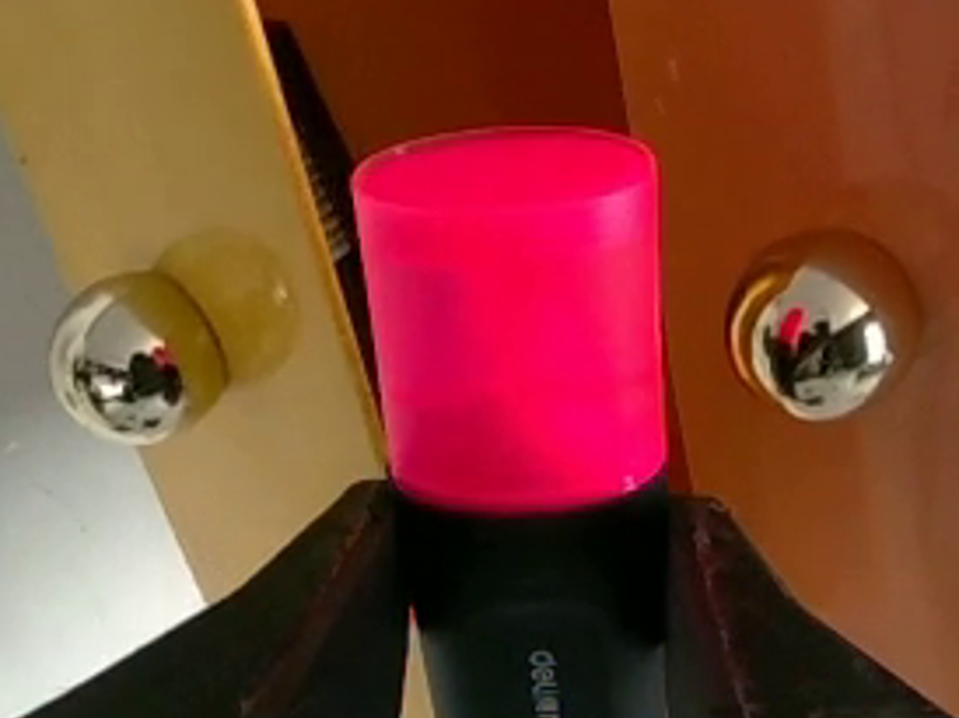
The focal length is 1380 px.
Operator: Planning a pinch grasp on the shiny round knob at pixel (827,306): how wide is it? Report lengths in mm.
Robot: About 20 mm across.
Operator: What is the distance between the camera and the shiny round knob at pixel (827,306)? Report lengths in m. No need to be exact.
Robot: I'd estimate 0.16 m.
